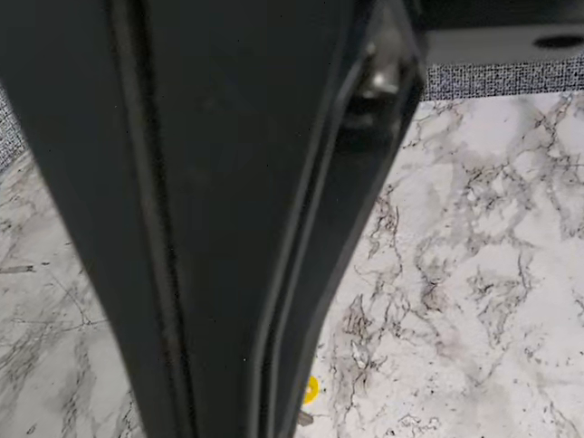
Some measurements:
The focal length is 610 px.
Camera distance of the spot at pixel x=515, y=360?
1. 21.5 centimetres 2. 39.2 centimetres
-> 2.
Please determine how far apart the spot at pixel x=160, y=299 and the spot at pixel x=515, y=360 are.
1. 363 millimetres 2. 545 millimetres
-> 1.
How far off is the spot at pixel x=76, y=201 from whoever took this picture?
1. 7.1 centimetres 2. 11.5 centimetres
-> 1.
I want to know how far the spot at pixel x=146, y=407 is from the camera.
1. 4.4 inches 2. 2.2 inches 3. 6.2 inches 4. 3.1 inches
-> 4.
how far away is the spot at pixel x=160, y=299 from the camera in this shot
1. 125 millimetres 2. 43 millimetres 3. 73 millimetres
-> 3.
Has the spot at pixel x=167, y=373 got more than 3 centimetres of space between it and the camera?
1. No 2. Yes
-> 2.
